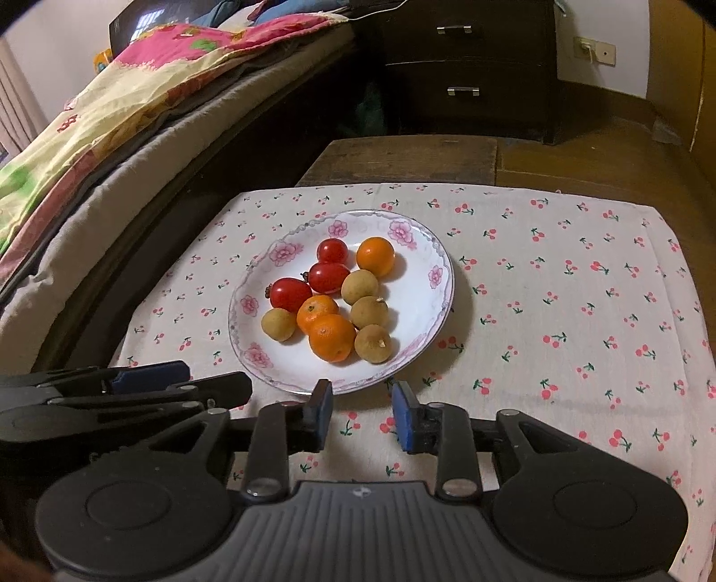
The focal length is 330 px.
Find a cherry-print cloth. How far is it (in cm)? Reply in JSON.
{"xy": [560, 314], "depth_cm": 22.7}
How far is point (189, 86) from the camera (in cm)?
37.2
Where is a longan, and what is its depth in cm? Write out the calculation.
Pixel: (372, 343)
Edges: (364, 327), (382, 362)
Span in the image = sqrt((382 - 364)^2 + (362 - 327)^2) = 39 px
Actual span ≈ 2.7 cm
Depth = focal length * actual span / span in the image = 330 * 2.7 / 39 = 22.8 cm
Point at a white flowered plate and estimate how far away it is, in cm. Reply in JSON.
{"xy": [421, 305], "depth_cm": 25.3}
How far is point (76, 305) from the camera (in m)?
0.282
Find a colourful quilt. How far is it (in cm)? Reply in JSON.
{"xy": [134, 112], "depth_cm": 30.9}
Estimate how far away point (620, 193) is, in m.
0.637
